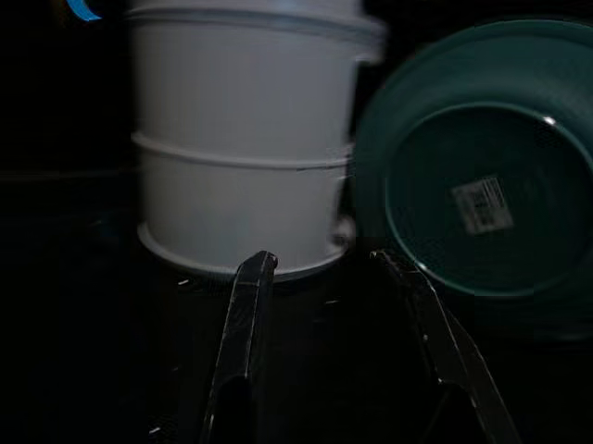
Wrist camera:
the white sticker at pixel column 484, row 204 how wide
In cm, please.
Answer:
About 2.9 cm.
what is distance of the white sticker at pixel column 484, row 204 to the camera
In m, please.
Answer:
I'd say 0.255 m.
